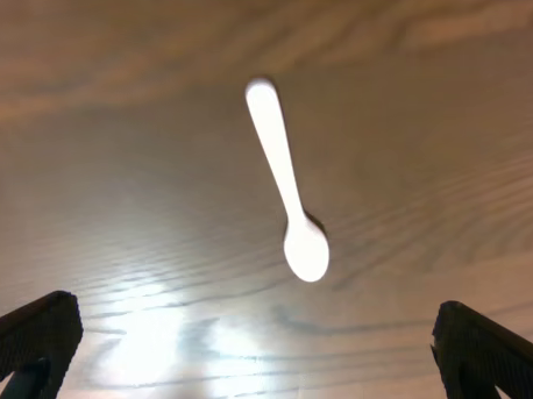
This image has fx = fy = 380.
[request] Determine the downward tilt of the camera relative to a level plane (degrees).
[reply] around 76°
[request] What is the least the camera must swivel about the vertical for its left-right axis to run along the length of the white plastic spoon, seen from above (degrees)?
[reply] around 70°
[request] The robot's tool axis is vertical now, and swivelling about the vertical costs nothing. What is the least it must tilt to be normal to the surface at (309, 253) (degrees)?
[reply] around 0°
